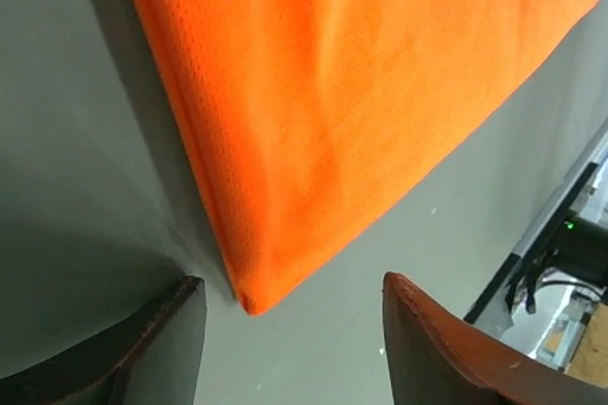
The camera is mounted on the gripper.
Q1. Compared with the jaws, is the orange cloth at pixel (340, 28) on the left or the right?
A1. right

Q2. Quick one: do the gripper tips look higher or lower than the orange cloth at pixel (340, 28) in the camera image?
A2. lower

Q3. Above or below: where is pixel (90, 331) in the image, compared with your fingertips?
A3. below

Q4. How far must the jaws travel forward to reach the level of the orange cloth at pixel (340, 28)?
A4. about 4.1 centimeters

